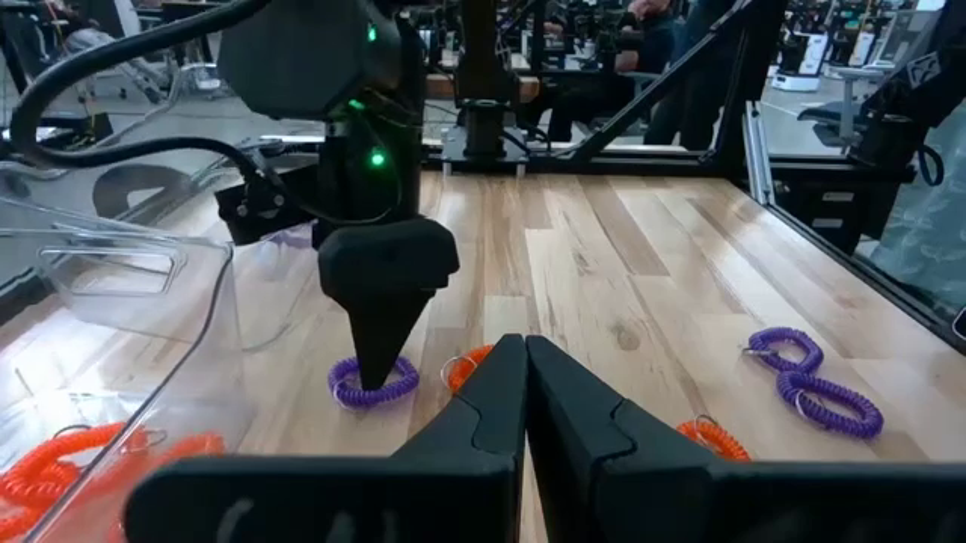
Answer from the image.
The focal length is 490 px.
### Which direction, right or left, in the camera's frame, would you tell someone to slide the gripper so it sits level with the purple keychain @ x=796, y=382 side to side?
right

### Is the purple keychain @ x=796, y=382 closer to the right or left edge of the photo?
right

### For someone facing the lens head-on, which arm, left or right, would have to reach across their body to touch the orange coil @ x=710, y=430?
right

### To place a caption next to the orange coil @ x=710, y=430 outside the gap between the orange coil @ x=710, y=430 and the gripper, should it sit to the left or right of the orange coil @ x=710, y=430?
right

